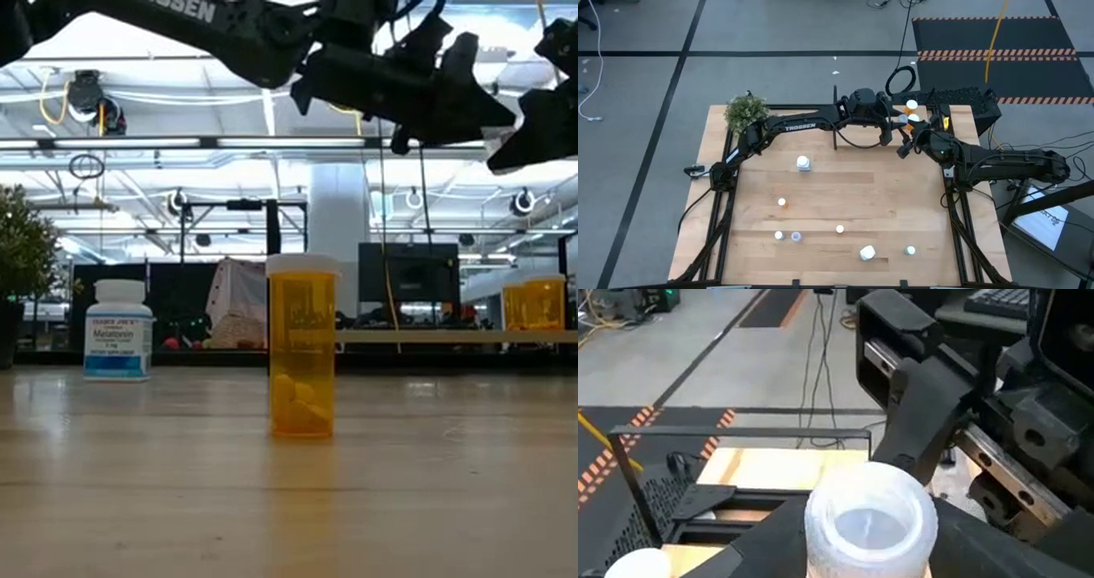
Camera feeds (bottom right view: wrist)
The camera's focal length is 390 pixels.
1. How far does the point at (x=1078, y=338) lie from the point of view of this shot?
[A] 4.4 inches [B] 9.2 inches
A
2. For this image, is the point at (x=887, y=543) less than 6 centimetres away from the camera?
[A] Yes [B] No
B
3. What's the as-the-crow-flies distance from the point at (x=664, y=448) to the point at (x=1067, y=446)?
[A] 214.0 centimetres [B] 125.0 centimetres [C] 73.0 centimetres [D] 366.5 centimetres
A
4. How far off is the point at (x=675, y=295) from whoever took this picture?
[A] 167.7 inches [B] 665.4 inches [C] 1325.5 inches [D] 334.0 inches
A
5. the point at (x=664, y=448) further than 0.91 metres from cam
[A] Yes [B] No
A
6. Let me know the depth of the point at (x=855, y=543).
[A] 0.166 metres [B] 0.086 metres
B
